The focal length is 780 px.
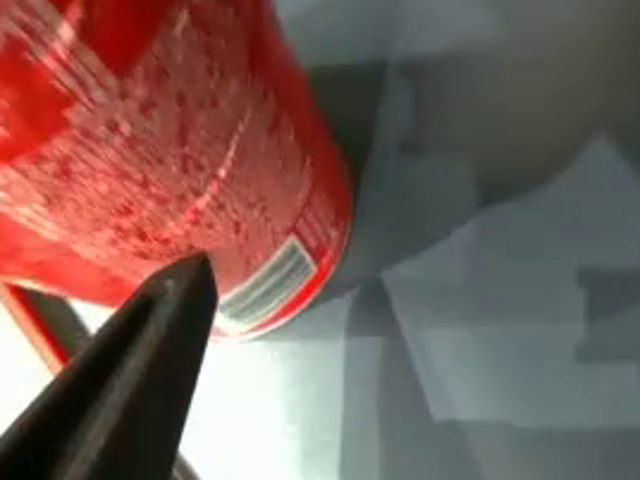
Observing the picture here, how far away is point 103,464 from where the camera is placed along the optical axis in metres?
0.09

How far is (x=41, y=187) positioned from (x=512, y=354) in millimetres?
139

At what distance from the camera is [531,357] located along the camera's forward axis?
20.7 cm

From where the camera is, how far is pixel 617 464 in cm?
19.5

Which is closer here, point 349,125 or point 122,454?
point 122,454

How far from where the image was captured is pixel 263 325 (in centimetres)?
20.7

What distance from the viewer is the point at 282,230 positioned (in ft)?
0.54

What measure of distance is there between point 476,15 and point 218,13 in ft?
0.49

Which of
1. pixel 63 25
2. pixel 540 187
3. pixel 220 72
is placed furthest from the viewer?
pixel 540 187

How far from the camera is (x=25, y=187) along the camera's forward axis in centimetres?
10.4

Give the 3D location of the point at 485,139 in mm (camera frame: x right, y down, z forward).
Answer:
(49, -29, 228)

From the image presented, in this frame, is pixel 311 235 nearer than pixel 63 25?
No

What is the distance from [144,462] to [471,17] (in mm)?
182

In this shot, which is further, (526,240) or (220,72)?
(526,240)

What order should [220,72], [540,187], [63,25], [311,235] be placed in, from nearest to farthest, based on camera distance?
[63,25] → [220,72] → [311,235] → [540,187]

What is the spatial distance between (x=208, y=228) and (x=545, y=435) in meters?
0.11

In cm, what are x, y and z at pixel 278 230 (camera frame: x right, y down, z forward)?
(-0.8, -0.2, 16.3)

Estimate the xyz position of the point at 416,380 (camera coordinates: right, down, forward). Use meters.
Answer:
(0.026, 0.038, 0.208)

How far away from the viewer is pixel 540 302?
21.1cm

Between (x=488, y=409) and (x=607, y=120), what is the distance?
9.4 centimetres

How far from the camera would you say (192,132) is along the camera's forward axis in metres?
0.12

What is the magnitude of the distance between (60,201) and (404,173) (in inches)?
5.19

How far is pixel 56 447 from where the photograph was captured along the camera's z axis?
0.09 m
